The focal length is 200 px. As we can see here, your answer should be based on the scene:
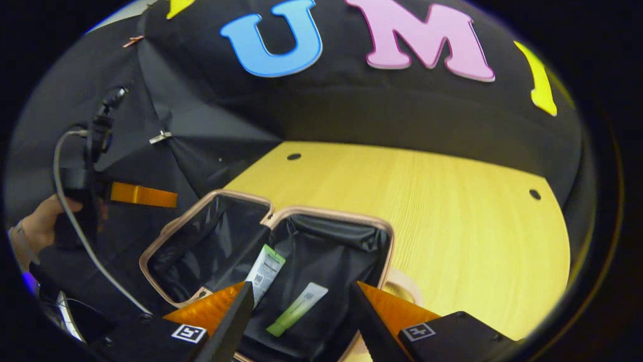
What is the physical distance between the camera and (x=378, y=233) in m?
0.313

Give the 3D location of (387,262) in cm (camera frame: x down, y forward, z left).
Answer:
(12.2, 23.8, -9.4)

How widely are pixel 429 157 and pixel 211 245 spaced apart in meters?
0.714

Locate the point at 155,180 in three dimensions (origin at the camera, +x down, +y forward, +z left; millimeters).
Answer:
(-24, 550, 618)

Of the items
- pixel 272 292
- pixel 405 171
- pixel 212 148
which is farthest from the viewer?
pixel 212 148

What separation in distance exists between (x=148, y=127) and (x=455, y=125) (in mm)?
986

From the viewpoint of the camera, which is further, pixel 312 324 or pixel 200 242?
pixel 200 242

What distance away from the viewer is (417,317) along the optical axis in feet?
0.251

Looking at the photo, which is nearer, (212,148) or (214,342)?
(214,342)

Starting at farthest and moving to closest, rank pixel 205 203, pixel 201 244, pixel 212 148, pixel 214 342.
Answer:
pixel 212 148 > pixel 205 203 > pixel 201 244 > pixel 214 342

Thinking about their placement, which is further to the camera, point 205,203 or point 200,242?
point 205,203

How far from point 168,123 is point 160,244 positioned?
0.502 meters

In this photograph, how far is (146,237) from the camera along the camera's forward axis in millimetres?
634

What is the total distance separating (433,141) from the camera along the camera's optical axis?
1.789 ft

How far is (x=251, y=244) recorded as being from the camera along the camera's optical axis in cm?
32.3

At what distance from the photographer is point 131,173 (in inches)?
18.22

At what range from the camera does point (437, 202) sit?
0.438 m

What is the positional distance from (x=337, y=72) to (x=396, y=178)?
1.225 feet

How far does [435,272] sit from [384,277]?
158 millimetres

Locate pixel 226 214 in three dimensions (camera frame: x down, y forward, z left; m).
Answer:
(0.088, 0.431, 0.228)

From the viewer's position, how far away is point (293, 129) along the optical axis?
2.337 feet

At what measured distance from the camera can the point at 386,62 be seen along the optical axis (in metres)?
0.408

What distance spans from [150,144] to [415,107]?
870 millimetres
